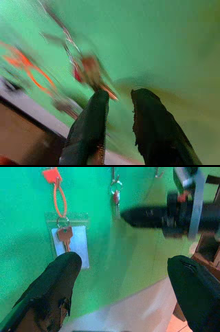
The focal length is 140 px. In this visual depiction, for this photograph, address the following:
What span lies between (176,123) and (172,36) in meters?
0.04

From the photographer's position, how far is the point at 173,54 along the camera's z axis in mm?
65

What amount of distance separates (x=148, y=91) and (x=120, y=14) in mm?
51

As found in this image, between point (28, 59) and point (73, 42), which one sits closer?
point (73, 42)

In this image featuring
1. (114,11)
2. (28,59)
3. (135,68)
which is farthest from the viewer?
(28,59)

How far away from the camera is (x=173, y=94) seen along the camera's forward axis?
0.268ft

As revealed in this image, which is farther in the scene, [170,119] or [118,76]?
[118,76]

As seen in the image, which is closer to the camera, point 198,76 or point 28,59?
point 198,76

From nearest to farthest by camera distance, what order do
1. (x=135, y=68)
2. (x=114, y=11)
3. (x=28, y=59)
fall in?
(x=114, y=11) < (x=135, y=68) < (x=28, y=59)

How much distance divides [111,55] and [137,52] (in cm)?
1.8

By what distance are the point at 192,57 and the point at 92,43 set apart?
54 millimetres

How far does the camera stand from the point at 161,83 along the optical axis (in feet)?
0.27

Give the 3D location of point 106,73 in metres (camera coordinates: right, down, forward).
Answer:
(-0.002, -0.005, 0.100)

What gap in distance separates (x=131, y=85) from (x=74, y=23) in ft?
0.17

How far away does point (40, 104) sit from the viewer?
0.32 meters

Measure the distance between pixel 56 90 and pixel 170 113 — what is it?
0.488 ft

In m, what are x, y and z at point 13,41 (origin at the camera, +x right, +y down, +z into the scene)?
(-0.097, -0.040, 0.140)

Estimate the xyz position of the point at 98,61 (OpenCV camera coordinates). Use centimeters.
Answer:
(-0.7, -1.3, 9.4)

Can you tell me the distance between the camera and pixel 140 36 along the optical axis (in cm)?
6.7

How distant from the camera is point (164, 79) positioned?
7.8cm

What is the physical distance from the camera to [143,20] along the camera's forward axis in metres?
0.06

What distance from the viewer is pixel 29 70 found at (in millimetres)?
181

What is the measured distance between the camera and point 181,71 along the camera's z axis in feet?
0.23
